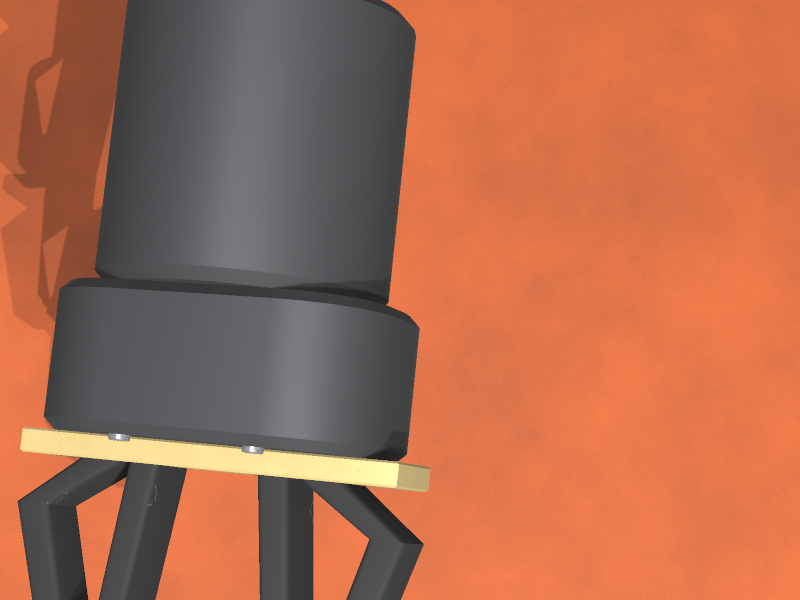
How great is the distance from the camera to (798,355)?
0.763 metres

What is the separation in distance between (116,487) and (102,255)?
330mm

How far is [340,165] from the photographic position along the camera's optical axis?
0.417m

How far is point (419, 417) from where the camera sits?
2.467 feet

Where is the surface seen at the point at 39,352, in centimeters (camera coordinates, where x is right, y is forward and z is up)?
(-14.9, 74.8, -2.2)

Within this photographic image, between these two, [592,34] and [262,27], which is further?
[592,34]

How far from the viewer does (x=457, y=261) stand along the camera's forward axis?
761 mm

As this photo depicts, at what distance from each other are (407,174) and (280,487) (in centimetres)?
35.7

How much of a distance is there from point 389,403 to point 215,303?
0.152 ft

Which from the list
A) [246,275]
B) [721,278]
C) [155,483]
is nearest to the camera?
[246,275]

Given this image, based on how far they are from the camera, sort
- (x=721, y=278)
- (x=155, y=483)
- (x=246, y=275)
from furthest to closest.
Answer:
(x=721, y=278)
(x=155, y=483)
(x=246, y=275)

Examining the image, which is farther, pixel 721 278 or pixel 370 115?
pixel 721 278

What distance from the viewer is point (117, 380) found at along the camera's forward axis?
0.417m

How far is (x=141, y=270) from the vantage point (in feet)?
1.362

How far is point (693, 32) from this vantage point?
30.65 inches

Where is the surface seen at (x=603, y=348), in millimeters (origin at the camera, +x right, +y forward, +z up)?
(85, 759, -20)

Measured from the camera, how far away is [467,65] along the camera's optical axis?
2.533 ft

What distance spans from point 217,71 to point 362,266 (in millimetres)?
56

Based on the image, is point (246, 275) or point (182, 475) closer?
point (246, 275)

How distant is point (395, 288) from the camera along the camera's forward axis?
75.8 cm

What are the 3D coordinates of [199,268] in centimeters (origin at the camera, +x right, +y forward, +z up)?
(-4.5, 40.8, 0.7)

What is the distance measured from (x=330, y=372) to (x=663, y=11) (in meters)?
0.419

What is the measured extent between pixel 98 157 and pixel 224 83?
358 mm
